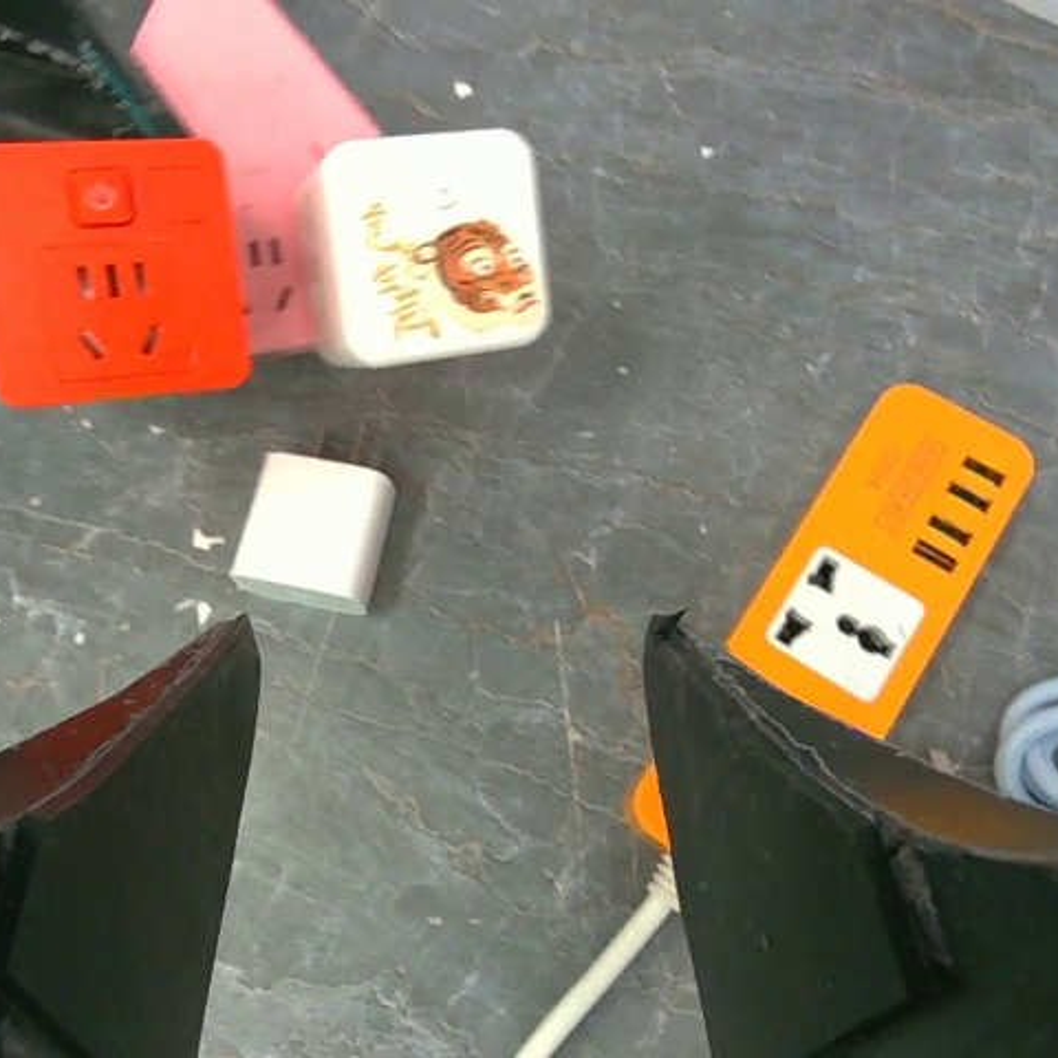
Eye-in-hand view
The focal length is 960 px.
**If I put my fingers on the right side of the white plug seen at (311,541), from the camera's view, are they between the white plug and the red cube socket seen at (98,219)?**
No

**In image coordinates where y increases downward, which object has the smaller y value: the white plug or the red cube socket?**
The red cube socket

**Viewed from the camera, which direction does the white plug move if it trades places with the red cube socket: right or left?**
Left

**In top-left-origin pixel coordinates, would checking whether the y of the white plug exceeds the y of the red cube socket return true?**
Yes

